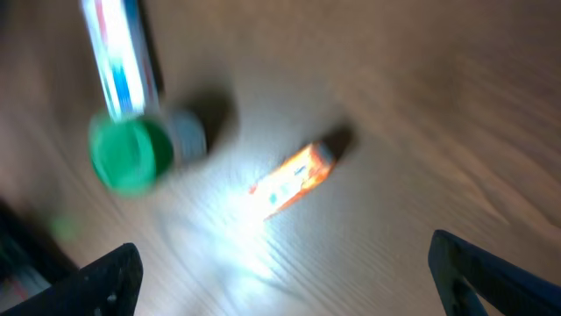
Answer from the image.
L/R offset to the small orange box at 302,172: 1.9 cm to the right
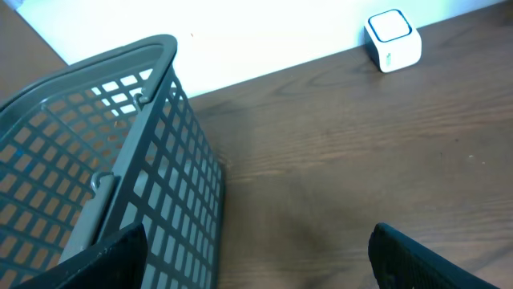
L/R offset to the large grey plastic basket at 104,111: 26.2 cm to the left
